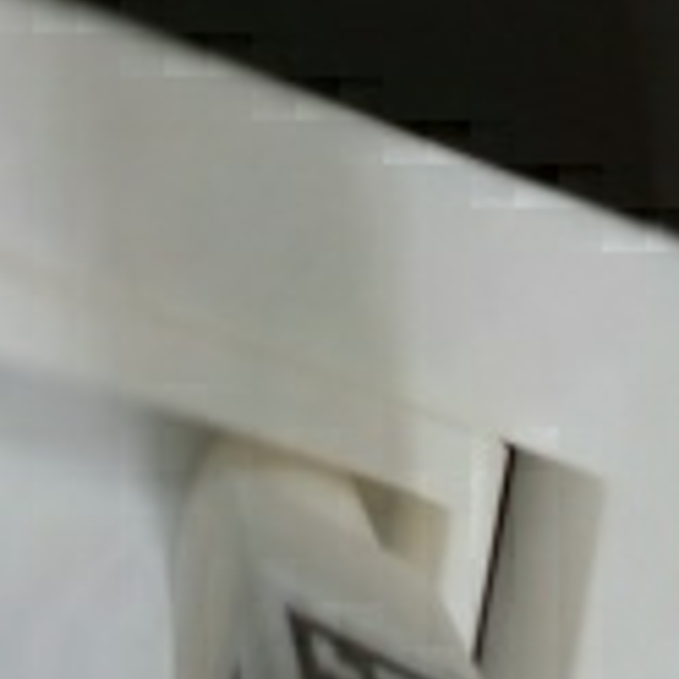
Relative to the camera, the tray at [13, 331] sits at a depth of 0.105 m.
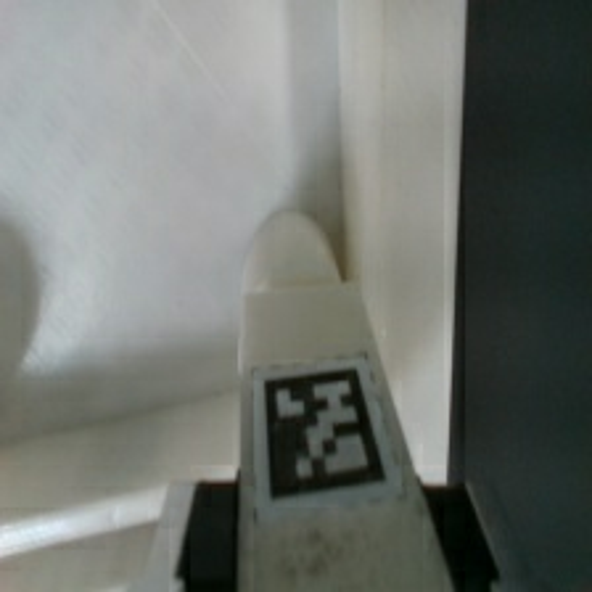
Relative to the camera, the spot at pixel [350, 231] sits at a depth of 0.126 m.
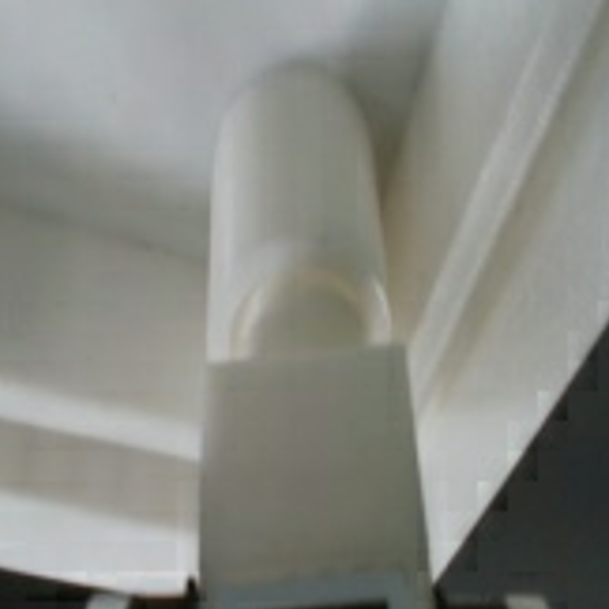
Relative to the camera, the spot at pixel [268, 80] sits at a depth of 0.106 m.
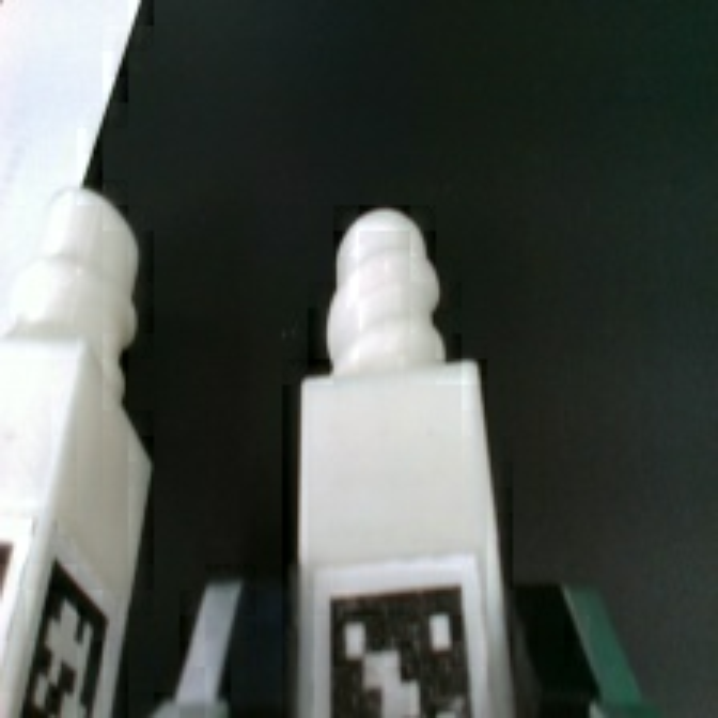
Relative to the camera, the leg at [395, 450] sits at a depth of 0.079 m.
